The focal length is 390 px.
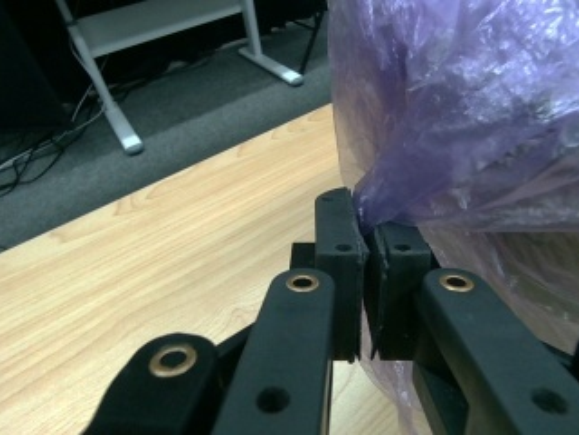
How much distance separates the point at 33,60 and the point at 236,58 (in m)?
0.992

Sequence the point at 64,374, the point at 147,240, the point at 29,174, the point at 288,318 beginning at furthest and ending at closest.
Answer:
the point at 29,174 > the point at 147,240 > the point at 64,374 > the point at 288,318

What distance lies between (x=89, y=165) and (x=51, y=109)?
0.739 feet

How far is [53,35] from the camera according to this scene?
1.556m

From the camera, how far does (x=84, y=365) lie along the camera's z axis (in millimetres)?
255

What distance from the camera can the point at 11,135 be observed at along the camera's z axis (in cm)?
173.8

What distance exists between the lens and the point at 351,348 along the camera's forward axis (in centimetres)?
8.4

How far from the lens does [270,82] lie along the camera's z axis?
1.880 m

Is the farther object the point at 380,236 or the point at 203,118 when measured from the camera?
the point at 203,118

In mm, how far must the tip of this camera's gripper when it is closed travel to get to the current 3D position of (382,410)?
147

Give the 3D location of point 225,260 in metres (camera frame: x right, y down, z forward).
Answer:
(-0.047, 0.032, 0.299)

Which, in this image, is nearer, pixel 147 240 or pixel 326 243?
pixel 326 243

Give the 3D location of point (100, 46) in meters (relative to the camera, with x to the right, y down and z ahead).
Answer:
(-0.748, -0.682, 1.628)

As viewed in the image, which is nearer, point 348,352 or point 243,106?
point 348,352

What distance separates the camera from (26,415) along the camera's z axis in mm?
238

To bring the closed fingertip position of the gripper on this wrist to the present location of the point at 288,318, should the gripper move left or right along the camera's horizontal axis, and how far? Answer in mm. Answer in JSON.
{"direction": "left", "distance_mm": 20}

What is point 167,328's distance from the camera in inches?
10.42

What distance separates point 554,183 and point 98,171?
5.372 ft

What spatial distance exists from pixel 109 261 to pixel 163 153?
4.358 feet

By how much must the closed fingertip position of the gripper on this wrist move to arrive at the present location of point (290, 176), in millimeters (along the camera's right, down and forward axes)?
(-18, -39, 249)

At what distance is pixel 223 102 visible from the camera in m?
1.786

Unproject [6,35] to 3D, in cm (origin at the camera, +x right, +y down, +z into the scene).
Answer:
(-85.6, -55.3, 126.8)

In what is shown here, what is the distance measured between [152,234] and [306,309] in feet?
0.931

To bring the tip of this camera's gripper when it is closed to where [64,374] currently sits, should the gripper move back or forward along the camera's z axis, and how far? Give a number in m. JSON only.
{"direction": "forward", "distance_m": 0.142}

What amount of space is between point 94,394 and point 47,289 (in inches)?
3.98

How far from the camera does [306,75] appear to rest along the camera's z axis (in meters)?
1.895

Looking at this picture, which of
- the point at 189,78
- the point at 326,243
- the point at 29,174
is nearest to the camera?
the point at 326,243
